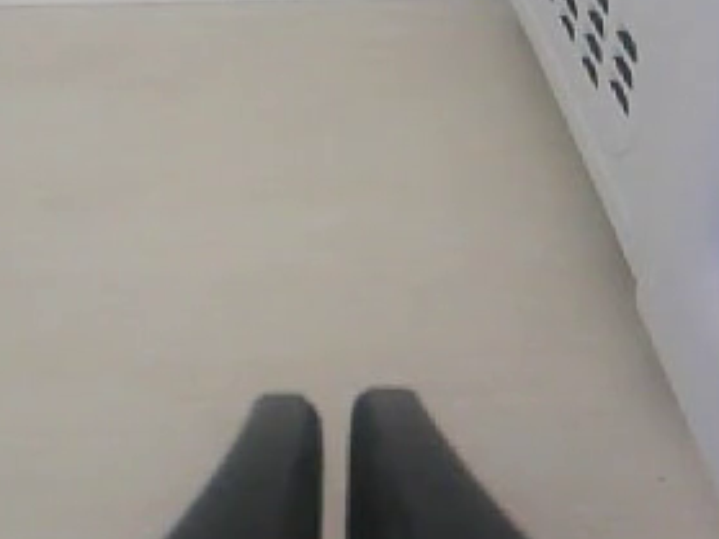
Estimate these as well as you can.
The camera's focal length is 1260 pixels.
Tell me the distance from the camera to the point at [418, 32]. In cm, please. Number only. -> 64.5
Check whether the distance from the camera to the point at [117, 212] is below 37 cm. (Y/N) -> N.
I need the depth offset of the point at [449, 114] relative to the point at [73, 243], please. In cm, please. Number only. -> 8.8
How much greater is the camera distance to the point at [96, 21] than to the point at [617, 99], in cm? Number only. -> 20.8
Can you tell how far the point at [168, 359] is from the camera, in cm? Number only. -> 42.9
